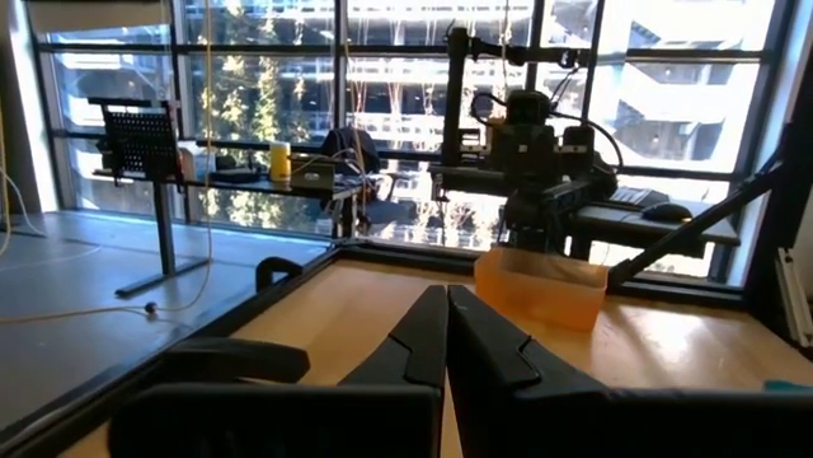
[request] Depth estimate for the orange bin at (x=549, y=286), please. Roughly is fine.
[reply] 58 cm
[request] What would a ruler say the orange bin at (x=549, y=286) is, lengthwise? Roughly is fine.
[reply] 18 cm
